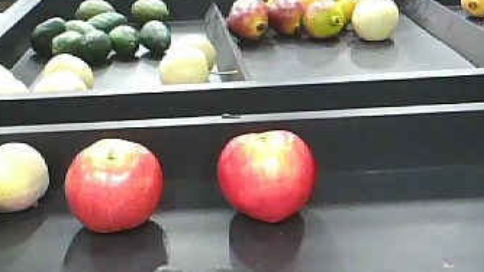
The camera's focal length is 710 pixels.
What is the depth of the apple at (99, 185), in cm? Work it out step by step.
Real span ≈ 9.7 cm
Edge pixels: (64, 185), (163, 185)
Span in the image = 163 - 64 = 99 px
Distance from the camera = focal length · real span / span in the image = 710 · 9.7 / 99 = 69.6 cm
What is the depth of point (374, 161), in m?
0.82
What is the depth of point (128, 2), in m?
1.55
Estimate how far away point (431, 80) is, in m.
0.90
